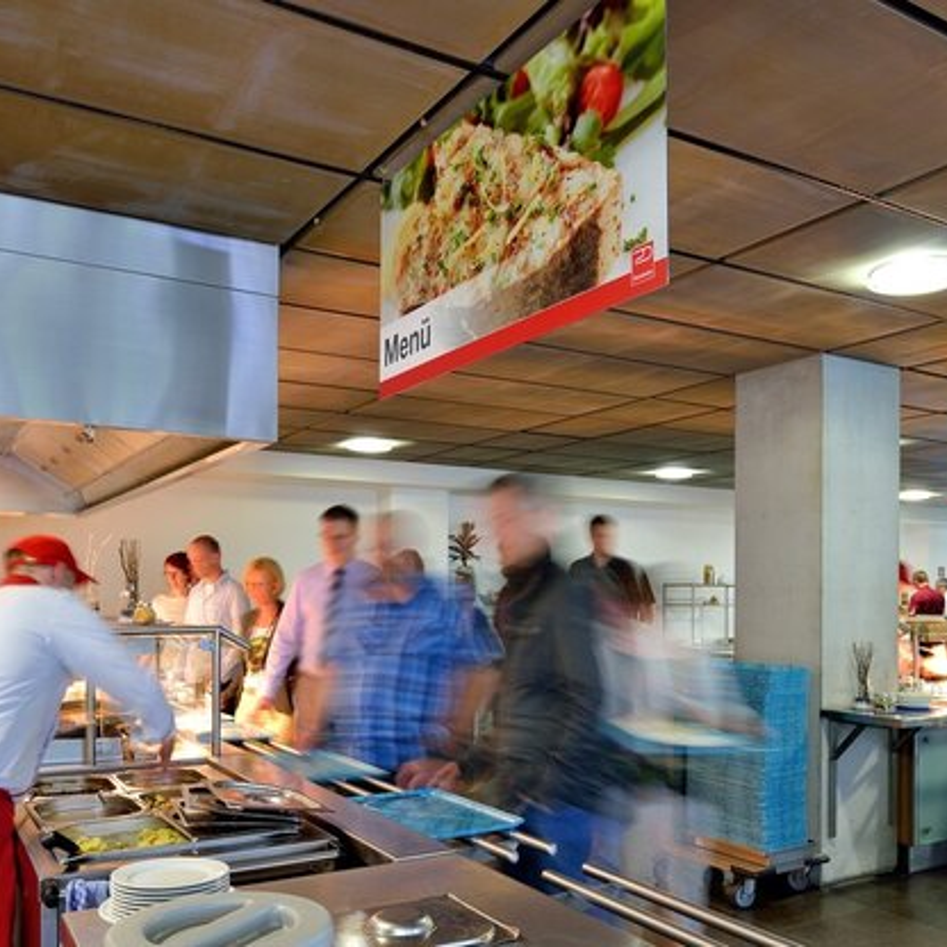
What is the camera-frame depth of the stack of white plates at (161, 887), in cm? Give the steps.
Opposite edges: (98, 910), (230, 871)
Real span across the line of sight ≈ 22.0 cm
Apparent span = sqrt((230 - 98)^2 + (910 - 871)^2) = 138 px
Focal length ≈ 1010 px
Depth = focal length * real span / apparent span = 1010 * 22.0 / 138 = 161.0 cm
